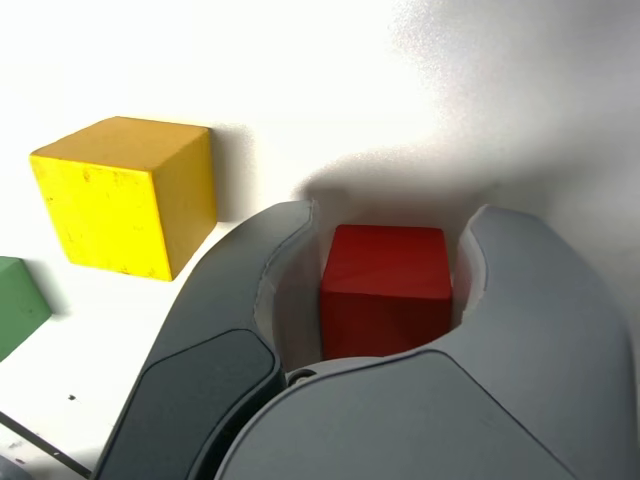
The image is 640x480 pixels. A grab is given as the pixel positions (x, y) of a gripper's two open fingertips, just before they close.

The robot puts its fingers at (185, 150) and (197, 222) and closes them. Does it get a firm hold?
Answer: No

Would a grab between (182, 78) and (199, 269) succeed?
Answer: Yes

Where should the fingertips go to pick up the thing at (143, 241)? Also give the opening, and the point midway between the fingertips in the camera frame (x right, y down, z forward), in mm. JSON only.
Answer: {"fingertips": [[99, 93], [203, 253]], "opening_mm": 68, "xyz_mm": [-60, -22, 145]}

